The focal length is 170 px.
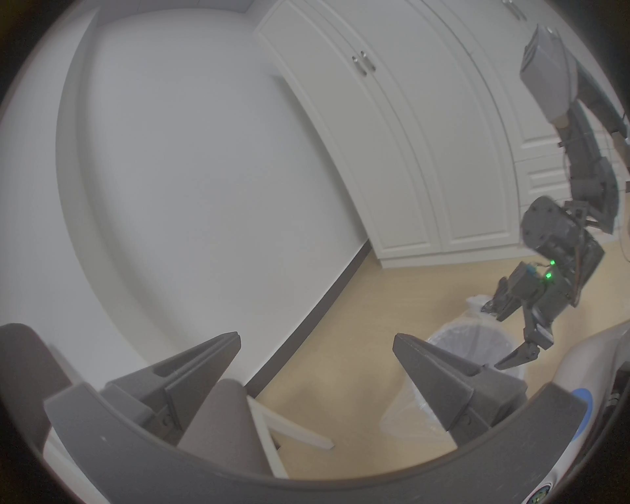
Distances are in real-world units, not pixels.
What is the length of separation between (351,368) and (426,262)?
2.291 ft

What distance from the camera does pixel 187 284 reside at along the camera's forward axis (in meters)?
0.53

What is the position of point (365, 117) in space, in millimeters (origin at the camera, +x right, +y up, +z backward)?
(229, 614, -628)

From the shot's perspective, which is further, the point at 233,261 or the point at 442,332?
the point at 233,261

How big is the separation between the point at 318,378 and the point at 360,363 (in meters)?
0.18

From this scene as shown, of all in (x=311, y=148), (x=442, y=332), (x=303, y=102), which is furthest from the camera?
(x=311, y=148)

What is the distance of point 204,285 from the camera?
577 mm

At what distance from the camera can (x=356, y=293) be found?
3.283 ft

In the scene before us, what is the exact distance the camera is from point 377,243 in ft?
3.26

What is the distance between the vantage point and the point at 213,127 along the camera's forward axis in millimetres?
614

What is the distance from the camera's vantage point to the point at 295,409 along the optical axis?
0.51 meters

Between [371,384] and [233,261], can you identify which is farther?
[233,261]

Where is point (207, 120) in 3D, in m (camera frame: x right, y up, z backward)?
(-0.508, 0.629, -0.593)

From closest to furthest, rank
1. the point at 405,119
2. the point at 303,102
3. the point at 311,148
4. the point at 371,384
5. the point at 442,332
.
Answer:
the point at 442,332
the point at 371,384
the point at 405,119
the point at 303,102
the point at 311,148

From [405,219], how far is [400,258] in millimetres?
266

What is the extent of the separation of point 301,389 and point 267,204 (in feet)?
2.77

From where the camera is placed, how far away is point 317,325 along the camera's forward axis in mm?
916

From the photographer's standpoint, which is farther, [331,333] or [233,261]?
[331,333]

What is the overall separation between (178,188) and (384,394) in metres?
1.05

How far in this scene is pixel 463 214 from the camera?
602mm

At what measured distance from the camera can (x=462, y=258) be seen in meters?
0.71

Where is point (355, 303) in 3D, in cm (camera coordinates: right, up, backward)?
(23.1, -28.7, -93.7)

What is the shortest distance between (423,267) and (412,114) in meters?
0.78
